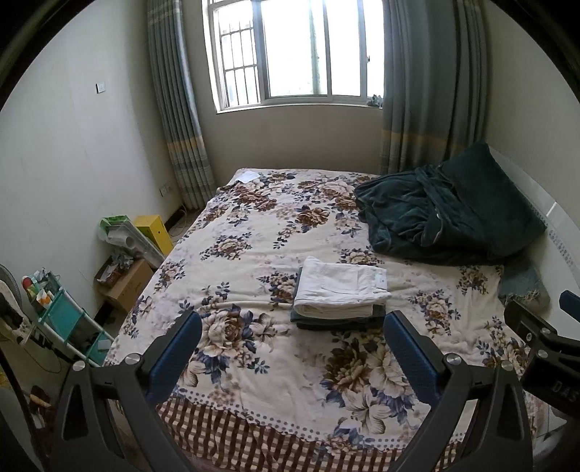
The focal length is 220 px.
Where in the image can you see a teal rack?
(65, 322)

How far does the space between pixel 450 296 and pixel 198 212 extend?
2.302m

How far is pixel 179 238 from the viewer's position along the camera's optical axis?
1950 millimetres

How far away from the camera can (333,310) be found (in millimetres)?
628

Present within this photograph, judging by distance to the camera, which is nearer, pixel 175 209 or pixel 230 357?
pixel 230 357

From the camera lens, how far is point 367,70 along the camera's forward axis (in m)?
1.256

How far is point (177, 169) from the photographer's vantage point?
1890 millimetres

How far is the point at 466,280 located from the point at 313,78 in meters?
1.754

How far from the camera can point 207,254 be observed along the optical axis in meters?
1.011

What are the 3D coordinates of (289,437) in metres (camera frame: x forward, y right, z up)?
(0.435, -0.005, -0.506)

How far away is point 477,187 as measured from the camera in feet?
2.796

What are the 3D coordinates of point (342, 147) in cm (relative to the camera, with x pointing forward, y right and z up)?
(160.7, 40.1, 78.5)

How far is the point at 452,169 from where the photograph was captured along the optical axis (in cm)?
100.4

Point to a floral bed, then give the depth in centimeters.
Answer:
[253, 261], 94.9 centimeters

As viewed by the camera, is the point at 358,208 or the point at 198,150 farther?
the point at 198,150

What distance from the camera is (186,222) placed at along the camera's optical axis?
212.8 centimetres

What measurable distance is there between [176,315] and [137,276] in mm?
873

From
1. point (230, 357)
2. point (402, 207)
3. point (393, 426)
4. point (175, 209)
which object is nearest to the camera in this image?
point (393, 426)

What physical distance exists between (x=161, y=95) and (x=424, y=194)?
2177 millimetres
